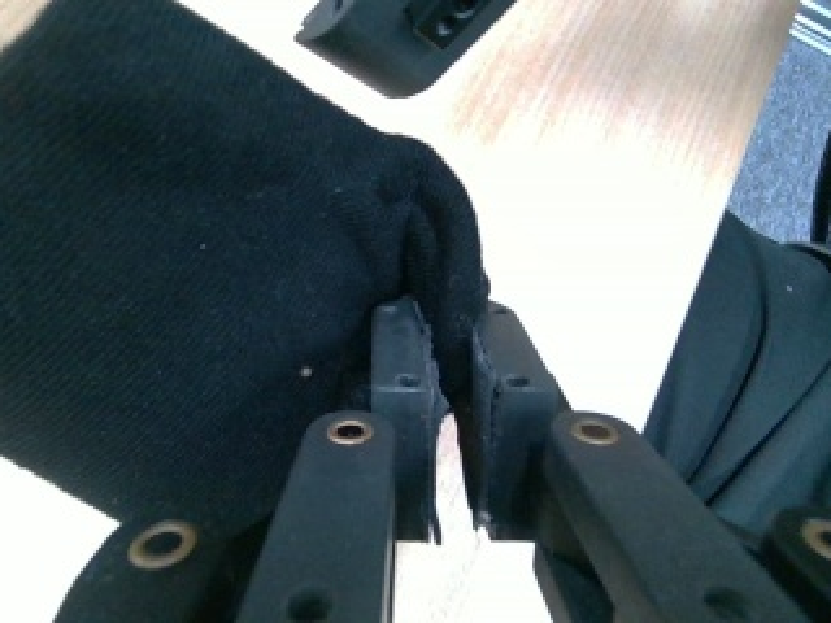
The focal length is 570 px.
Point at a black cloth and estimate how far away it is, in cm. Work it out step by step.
Position in the image: (128, 242)
Edges: (50, 476), (280, 73)
Span in pixels = sqrt((280 - 50)**2 + (476 - 73)**2) = 464 px
True span ~ 7.0 cm
Distance = focal length * true span / span in pixels = 570 * 7.0 / 464 = 8.6 cm
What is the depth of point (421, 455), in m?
0.079
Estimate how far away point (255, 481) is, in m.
0.092
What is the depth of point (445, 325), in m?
0.096
